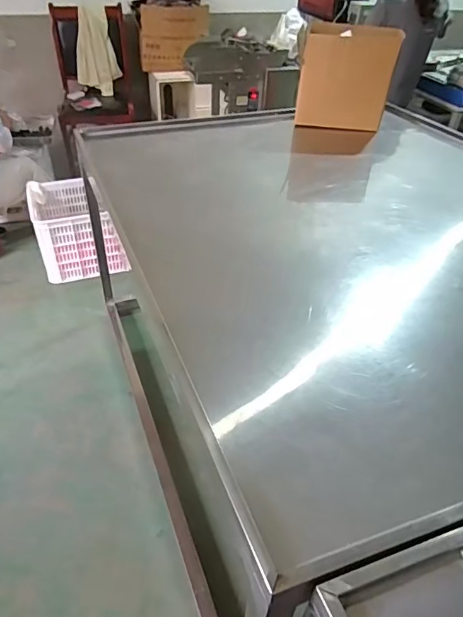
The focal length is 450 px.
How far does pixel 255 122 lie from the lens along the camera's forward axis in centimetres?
162.9

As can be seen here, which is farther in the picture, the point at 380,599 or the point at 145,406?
the point at 145,406

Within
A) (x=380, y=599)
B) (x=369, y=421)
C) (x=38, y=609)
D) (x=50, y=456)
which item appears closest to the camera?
(x=380, y=599)

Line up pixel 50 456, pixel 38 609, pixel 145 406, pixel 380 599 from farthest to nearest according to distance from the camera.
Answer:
pixel 145 406
pixel 50 456
pixel 38 609
pixel 380 599

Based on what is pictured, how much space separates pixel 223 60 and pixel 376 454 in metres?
2.24

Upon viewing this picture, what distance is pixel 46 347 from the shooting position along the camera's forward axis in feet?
5.50

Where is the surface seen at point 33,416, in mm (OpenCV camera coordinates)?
(-642, 352, 1426)

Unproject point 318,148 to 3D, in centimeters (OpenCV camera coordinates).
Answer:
(28.7, -52.5, 155.9)

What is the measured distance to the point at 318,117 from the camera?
59.95 inches

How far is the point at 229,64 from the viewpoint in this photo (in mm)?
2328

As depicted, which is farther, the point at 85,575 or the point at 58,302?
the point at 58,302

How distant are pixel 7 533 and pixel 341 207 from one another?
1.18m

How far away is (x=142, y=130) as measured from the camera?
1.51 metres

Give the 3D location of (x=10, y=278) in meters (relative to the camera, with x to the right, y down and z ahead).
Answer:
(-0.987, -0.132, 1.993)

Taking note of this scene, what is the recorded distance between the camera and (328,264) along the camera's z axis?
90.6 cm

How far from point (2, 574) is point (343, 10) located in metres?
2.79

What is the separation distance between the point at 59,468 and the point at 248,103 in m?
2.00

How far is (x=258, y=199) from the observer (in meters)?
1.18

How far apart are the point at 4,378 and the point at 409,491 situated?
143.0 centimetres

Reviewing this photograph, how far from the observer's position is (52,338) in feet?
5.63

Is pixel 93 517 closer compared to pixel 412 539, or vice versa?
pixel 412 539

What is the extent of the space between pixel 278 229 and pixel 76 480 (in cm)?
87.9

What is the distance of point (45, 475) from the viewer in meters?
1.24
